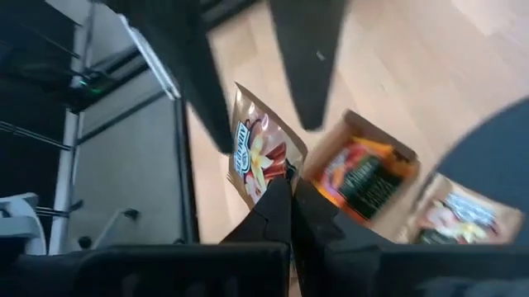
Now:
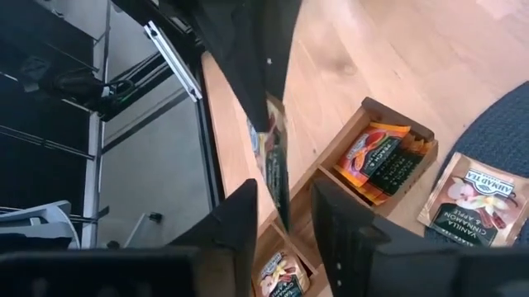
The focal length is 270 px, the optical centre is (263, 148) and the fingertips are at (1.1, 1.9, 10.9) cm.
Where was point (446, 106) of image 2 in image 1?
[431, 125]
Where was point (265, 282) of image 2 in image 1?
out of view
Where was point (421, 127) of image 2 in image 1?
[403, 147]
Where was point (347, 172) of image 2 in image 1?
[324, 189]
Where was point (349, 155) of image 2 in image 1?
[326, 169]
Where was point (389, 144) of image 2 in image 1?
[370, 164]
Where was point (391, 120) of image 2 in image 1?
[373, 136]
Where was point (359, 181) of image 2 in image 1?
[336, 201]
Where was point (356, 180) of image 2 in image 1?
[333, 199]
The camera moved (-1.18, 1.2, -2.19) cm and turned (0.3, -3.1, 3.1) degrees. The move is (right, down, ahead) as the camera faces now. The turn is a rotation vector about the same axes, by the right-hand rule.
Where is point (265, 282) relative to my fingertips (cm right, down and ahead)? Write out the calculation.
Same point in image 1: out of view, so can't triangulate
Depth ≈ 27.5 cm
Right of the camera ≈ 0.2 cm
Down from the camera ≈ 13.8 cm
Offset = (right, down, depth) − fingertips = (0.2, 13.8, 27.5) − (1.1, 1.9, 10.9) = (-0.9, 11.9, 16.6) cm
Would the fingertips close on that exact spot? no
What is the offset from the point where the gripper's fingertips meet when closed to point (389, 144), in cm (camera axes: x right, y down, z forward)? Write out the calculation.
Same point in image 1: (370, 164)
Lens distortion: small
With the camera's turn undone = (370, 164) rotated by (-0.3, 3.1, -3.1) degrees = (388, 159)
Parallax in y = 159 − 144 = 15 px
Pixels from centre = 159 − 148 = 11 px
Depth = (focal length × move down − pixels from centre × move ahead) ÷ parallax = (270 × 1.2 − 11 × (-2.19)) ÷ 15 = (324 − (-24.09)) ÷ 15 = 348.09 ÷ 15 = 23.2 cm
Right of the camera = (x − centre x) × depth ÷ focal length = (389 − 263) × 23.2 ÷ 270 = 10.8 cm
Down from the camera = (y − centre y) × depth ÷ focal length = (144 − 148) × 23.2 ÷ 270 = -0.3 cm
Offset = (right, down, depth) − fingertips = (10.8, -0.3, 23.2) − (1.1, 1.9, 10.9) = (9.7, -2.2, 12.3) cm
Would the fingertips close on that exact spot? no
